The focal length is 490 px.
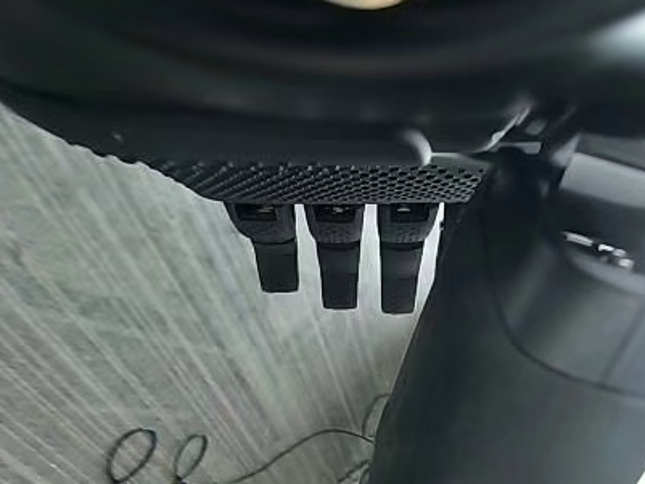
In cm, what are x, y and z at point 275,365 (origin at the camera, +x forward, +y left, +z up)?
(100.5, 9.5, -25.8)

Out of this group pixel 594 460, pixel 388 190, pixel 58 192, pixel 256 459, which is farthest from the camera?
pixel 256 459

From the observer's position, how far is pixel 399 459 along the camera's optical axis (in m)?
0.07

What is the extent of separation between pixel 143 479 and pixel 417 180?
3.112ft

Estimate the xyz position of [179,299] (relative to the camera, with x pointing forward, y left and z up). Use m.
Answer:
(0.812, 0.227, -0.096)

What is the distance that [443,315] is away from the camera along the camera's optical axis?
0.192ft

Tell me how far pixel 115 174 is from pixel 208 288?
23.8 centimetres

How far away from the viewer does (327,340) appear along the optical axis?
1098mm

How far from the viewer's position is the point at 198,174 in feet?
0.29

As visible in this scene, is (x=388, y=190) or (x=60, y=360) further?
(x=60, y=360)

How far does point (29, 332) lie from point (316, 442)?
0.73 m

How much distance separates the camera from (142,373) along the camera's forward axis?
0.81 m

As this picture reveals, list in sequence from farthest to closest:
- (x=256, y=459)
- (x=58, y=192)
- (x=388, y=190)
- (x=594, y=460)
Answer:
(x=256, y=459)
(x=58, y=192)
(x=388, y=190)
(x=594, y=460)

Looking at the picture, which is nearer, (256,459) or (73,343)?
(73,343)

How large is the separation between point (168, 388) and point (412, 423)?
33.82 inches

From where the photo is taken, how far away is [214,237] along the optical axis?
821 millimetres

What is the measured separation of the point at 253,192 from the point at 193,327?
2.590 ft

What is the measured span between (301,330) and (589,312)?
99.8 cm

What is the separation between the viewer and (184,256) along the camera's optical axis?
794 millimetres

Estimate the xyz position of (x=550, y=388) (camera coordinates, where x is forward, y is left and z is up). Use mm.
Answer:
(51, -26, -17)

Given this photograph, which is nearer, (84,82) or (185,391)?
(84,82)

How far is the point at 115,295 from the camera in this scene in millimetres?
741

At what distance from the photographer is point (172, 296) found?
0.80m
